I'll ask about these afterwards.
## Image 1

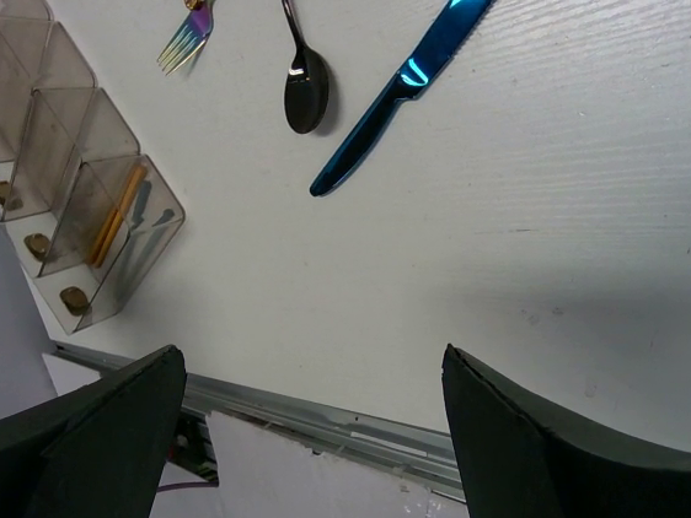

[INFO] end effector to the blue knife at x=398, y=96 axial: 19.8 centimetres
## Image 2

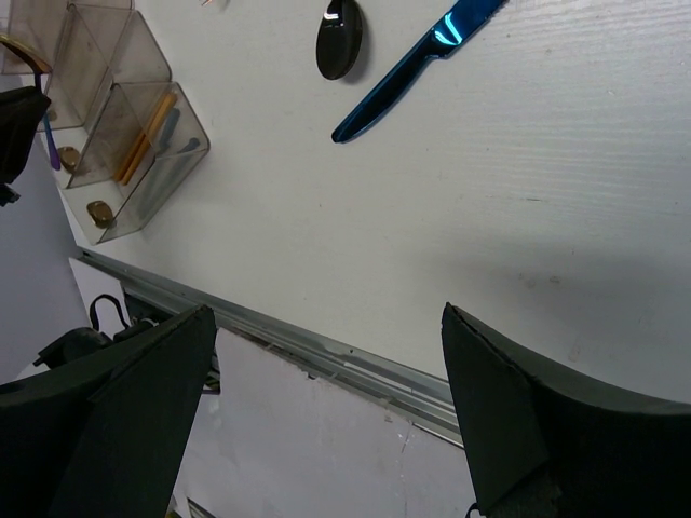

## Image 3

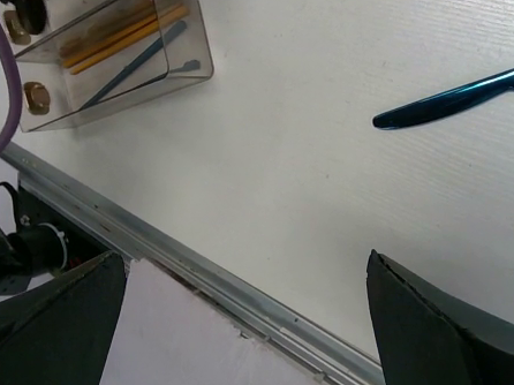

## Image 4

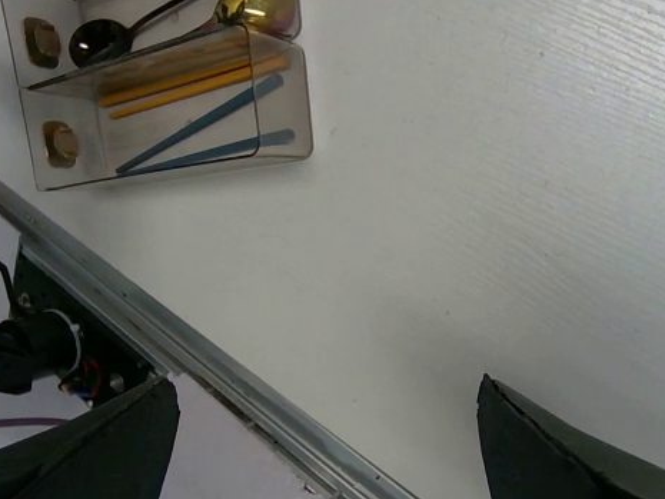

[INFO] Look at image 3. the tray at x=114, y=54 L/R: Left
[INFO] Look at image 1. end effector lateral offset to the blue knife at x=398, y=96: 4.4 centimetres right
